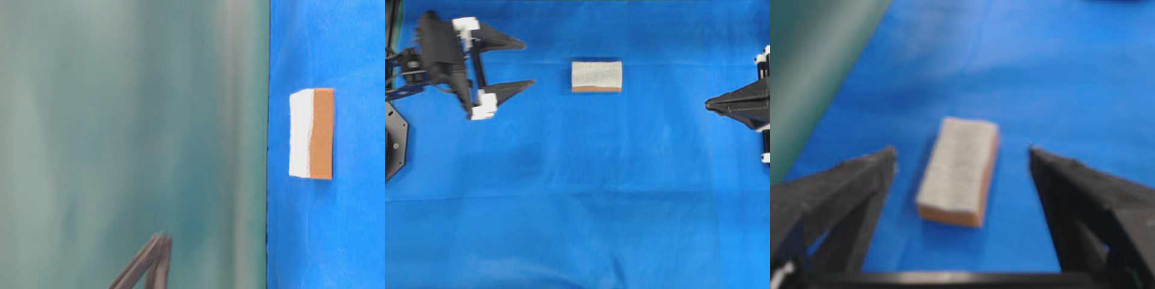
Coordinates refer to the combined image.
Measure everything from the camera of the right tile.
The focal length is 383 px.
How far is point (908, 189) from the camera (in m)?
0.377
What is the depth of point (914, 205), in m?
0.364
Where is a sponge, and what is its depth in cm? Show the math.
Position in the image: (959, 171)
Opposite edges: (947, 223), (967, 120)
Size in the image = sqrt((967 - 947)^2 + (223 - 120)^2) = 105 px
Real size: about 10.1 cm
Distance from the camera = focal length * real size / size in the image = 383 * 10.1 / 105 = 36.8 cm
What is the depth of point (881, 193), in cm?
15.1
